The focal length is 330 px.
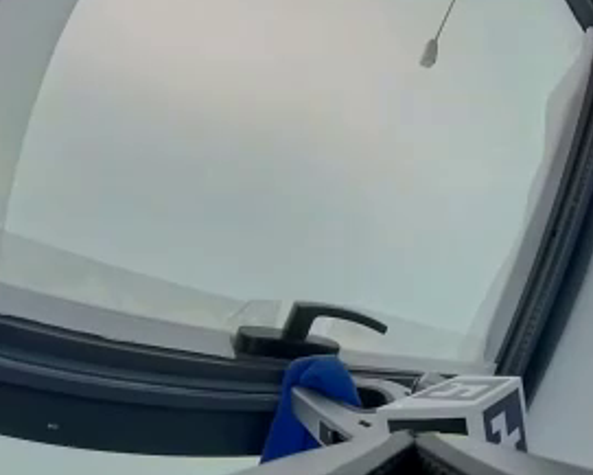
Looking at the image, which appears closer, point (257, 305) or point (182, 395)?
point (182, 395)

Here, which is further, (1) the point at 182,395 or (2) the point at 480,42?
(2) the point at 480,42

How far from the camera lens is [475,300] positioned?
1.562ft

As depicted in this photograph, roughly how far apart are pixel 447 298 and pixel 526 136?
0.995ft

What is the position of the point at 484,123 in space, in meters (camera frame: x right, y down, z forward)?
(0.258, -0.172, 0.410)

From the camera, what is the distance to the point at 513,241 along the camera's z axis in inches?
18.56

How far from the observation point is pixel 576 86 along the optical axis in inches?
17.46

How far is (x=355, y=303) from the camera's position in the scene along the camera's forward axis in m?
0.403

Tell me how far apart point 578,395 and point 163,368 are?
22.97 inches

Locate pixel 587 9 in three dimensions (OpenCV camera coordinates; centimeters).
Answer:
(48.7, -45.0, 38.9)

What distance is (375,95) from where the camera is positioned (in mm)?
356

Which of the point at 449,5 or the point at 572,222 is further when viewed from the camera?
the point at 572,222

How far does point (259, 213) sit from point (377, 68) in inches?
8.12

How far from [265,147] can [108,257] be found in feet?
0.585

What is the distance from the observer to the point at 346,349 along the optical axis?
1.351ft

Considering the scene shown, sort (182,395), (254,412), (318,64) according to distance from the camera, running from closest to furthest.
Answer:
(182,395), (254,412), (318,64)

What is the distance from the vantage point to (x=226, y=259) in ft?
1.131

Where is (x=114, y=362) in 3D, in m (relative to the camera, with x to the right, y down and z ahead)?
(-0.155, 0.097, 0.265)

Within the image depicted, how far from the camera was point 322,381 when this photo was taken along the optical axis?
26.9cm

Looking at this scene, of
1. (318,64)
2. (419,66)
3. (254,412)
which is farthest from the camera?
(419,66)

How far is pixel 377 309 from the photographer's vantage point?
0.416 meters

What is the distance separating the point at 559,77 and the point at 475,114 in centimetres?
24.7

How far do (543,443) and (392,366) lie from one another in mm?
330
